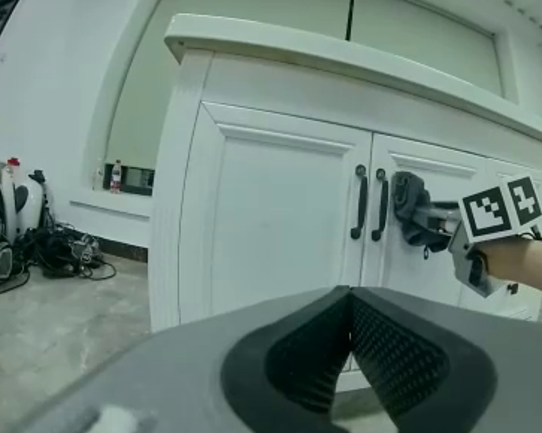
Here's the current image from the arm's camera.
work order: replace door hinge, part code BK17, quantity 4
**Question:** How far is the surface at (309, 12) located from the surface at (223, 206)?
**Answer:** Best guess: 1905 millimeters.

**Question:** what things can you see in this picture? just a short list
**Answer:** white cabinet, dark handles, gripper, black-and-white markers, bottle, cables, person's arm

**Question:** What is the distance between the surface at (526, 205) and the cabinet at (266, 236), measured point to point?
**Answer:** Estimated: 347 millimeters.

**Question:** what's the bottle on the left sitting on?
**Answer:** the window sill

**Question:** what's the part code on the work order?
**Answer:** the part code is BK17.

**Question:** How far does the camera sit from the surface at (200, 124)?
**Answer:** It's 333 millimeters away.

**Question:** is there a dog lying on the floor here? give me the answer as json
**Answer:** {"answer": "no"}

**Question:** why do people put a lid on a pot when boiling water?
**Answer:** the lid keeps the heat in so the water boils faster.

